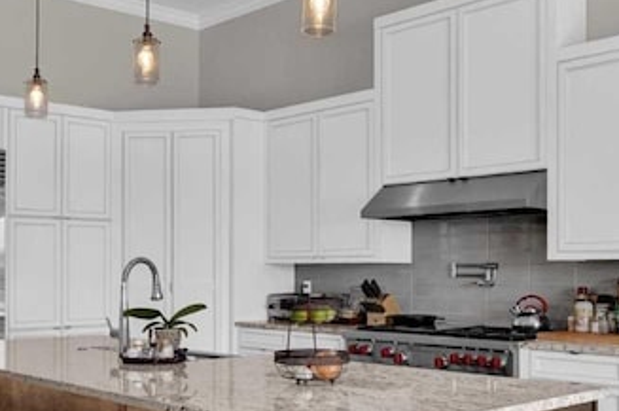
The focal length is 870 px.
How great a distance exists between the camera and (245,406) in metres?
2.33

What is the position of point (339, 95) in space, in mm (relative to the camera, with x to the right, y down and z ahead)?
(215, -802, 6489)

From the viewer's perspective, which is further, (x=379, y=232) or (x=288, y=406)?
(x=379, y=232)

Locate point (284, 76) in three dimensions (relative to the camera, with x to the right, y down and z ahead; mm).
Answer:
(-206, -1031, 7071)

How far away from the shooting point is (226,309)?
21.1ft

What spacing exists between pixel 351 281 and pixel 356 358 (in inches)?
45.3

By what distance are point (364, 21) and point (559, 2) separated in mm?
1844

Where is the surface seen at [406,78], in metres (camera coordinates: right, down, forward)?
(0.59, -0.78, 5.53)

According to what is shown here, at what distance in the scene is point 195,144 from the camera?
6.54 meters

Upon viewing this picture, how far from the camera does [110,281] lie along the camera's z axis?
644 cm

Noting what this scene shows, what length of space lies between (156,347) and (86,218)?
10.5 ft

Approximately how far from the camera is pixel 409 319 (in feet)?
18.5

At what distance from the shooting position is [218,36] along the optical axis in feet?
25.2

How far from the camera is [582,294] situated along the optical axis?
4955 millimetres

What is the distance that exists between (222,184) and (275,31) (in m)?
1.47

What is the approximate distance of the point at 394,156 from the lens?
5596 mm

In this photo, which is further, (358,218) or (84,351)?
(358,218)

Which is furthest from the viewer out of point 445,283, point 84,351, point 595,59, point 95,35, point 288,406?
point 95,35

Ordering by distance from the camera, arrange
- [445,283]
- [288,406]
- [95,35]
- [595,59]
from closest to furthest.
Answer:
[288,406]
[595,59]
[445,283]
[95,35]

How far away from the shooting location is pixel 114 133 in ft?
21.5

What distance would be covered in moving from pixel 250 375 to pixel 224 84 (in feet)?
16.2

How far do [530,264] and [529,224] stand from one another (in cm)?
24

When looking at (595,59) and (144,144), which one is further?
(144,144)
